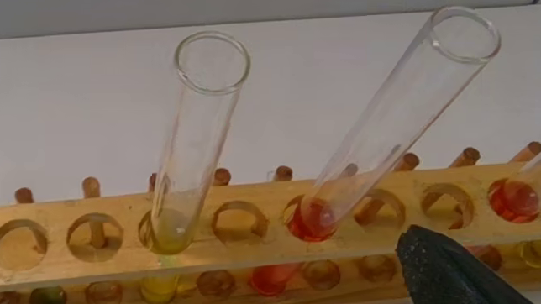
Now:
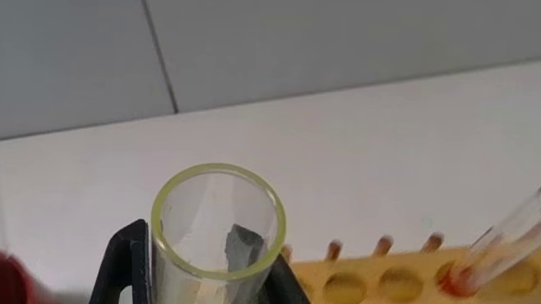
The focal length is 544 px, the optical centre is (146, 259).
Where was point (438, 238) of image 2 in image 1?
[286, 172]
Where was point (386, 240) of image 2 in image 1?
[223, 172]
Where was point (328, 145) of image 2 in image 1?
[165, 87]
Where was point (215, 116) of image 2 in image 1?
[32, 46]
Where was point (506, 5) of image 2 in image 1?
out of view
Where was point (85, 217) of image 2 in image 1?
out of view
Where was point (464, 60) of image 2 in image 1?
[314, 2]
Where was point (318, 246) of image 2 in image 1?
hidden
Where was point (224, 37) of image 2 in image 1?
out of view
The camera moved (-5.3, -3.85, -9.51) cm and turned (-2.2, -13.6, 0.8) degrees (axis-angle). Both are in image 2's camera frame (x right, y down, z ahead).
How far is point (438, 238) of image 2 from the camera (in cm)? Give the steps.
Match in image 1: (286, 172)
Lens distortion: small
Without the rotation = (286, 172) rotated by (2.2, 13.6, -0.8) degrees = (436, 138)
Parallax in y = 138 - 238 = -100 px
Pixels from centre = 138 - 259 = -121 px
Depth = (focal length * move down - pixels from centre * move ahead) / parallax = (544 * (-3.85) - (-121) * (-9.51)) / (-100) = (-2094.4 - 1150.71) / (-100) = -3245.11 / (-100) = 32.5 cm
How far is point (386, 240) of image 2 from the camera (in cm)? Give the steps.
Match in image 1: (223, 172)
Lens distortion: small
Without the rotation = (223, 172) rotated by (2.2, 13.6, -0.8) degrees = (362, 142)
Parallax in y = 142 - 240 = -98 px
Pixels from centre = 142 - 259 = -117 px
Depth = (focal length * move down - pixels from centre * move ahead) / parallax = (544 * (-3.85) - (-117) * (-9.51)) / (-98) = (-2094.4 - 1112.67) / (-98) = -3207.07 / (-98) = 32.7 cm
